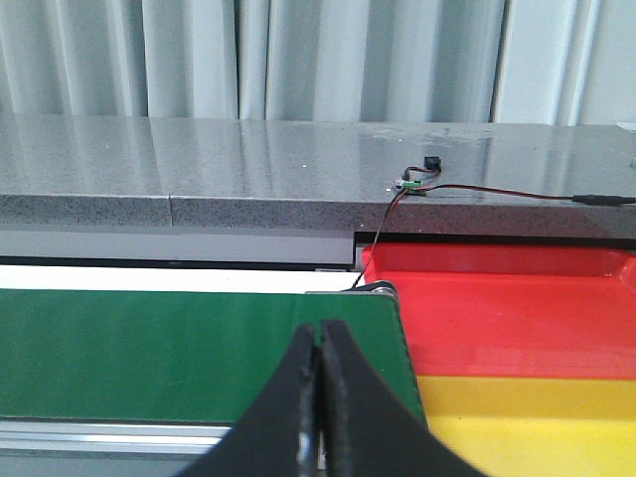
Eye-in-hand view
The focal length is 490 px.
- The spot at (x=282, y=103) and the spot at (x=378, y=381): distance? (in cm) Roughly is fine.
= 110
- Measure how far the spot at (x=122, y=405) and the spot at (x=16, y=23) are from each other. (in cm) Roughly is fine.
= 114
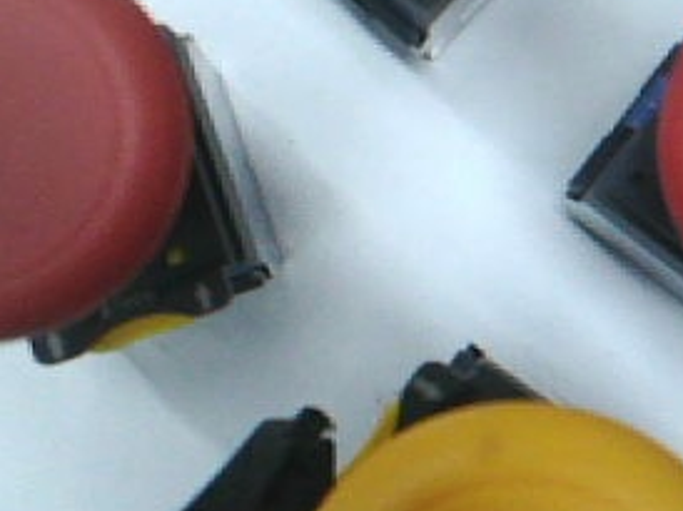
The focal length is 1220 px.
- The spot at (x=297, y=462) and the spot at (x=63, y=63): distance? (in cm) Roughly is fine.
= 4
- Measure how far the spot at (x=621, y=138) and the spot at (x=225, y=190) are from each other. (in cm) Roughly is fine.
= 5
